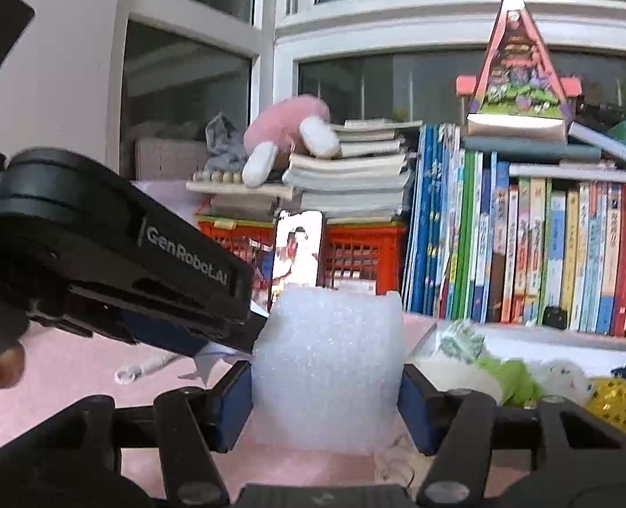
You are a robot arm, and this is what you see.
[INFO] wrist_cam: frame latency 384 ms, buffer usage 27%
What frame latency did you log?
384 ms

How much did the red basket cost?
I can't tell its price from a photo.

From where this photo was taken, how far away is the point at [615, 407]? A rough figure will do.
25 cm.

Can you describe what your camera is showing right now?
A gripper is holding a white block above a pink surface, with rows of books, stacked papers, a red basket and some soft toys in front of windows.

